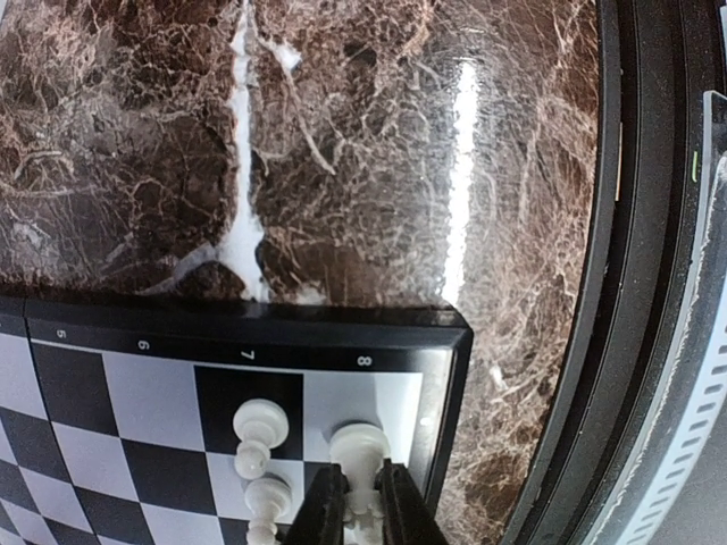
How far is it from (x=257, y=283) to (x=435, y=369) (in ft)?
0.188

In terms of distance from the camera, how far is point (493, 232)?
0.372ft

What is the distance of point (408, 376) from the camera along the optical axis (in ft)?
0.344

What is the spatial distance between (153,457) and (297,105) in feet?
0.394

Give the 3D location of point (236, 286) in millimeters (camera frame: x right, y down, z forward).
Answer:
(-35, 4, 114)

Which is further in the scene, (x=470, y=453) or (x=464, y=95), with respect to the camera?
(x=470, y=453)

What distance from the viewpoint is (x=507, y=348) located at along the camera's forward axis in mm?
123

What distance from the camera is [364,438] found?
101mm

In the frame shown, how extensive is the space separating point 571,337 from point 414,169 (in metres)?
0.082

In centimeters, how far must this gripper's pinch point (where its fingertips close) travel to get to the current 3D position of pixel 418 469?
2.9

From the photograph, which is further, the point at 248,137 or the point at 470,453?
the point at 470,453

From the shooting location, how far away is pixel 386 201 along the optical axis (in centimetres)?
11.0

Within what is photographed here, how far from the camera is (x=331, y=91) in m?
0.102

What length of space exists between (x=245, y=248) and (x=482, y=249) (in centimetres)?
7.1

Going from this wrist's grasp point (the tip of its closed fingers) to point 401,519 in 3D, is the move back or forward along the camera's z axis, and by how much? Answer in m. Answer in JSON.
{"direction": "back", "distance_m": 0.028}

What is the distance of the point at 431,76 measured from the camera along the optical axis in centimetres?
10.2

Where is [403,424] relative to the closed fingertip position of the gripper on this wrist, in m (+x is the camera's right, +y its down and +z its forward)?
(0.012, -0.010, 0.016)

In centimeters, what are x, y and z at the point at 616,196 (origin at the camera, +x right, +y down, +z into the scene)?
(9.2, -2.7, 11.4)

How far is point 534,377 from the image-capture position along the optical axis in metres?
0.126

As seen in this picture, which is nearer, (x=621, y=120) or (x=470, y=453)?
(x=621, y=120)

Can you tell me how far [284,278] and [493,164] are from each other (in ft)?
0.233

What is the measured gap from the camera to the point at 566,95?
10.4 centimetres

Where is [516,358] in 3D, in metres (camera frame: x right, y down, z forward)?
(0.056, 0.029, 0.124)

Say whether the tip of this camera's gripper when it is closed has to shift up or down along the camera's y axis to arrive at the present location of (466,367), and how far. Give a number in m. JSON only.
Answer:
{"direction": "up", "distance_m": 0.027}

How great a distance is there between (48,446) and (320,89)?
161 millimetres
